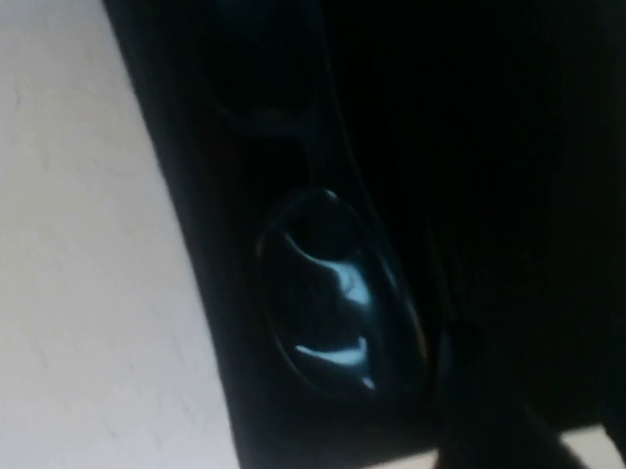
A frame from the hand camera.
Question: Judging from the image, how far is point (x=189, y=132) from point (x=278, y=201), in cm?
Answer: ~3 centimeters

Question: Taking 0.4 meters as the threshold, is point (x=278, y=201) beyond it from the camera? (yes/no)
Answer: no

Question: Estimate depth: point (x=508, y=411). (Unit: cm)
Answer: ~8 centimeters

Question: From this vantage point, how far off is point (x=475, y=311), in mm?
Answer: ~152 millimeters

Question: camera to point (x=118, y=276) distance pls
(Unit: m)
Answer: ~0.19 meters

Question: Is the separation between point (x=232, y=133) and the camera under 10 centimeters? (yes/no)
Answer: no

